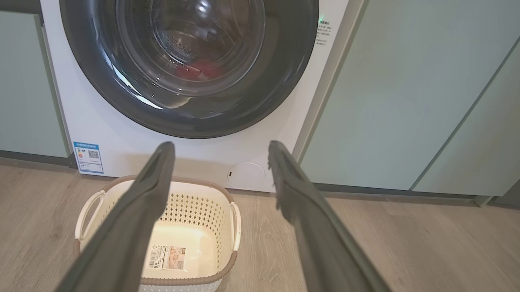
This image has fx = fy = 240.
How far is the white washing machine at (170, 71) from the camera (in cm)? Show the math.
Actual size ≈ 60.4 cm
Edge pixels: (53, 71), (322, 71)
Size in the image = 322 - 53 = 269 px
Depth = focal length * actual size / size in the image = 240 * 60.4 / 269 = 53.9 cm
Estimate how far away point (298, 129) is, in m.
0.62
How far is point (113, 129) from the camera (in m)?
0.61
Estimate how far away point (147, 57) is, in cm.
53.6
